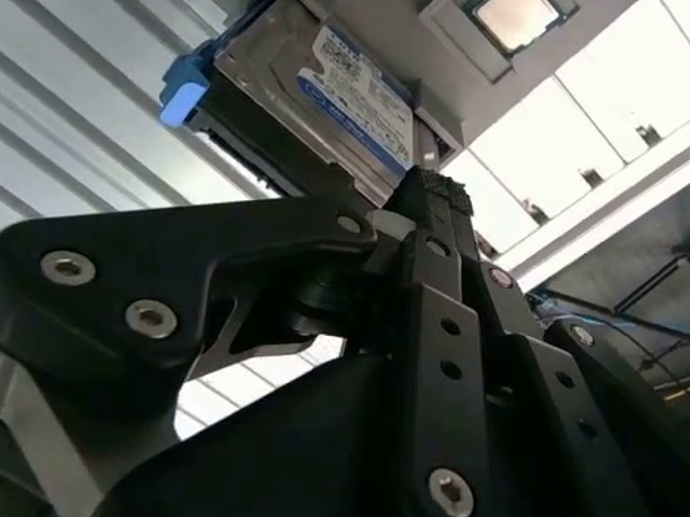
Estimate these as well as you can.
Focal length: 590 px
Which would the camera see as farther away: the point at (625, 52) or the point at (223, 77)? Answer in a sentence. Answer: That's the point at (625, 52).
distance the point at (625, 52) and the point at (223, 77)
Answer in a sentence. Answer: I'd say 9.3 inches.
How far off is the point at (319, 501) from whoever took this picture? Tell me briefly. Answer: 2.6 inches.
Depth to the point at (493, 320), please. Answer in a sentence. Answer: The point at (493, 320) sits about 4.4 inches away.
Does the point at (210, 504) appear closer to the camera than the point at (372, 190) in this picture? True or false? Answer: True.
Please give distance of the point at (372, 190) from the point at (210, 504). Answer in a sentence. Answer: It comes to 5.8 inches.
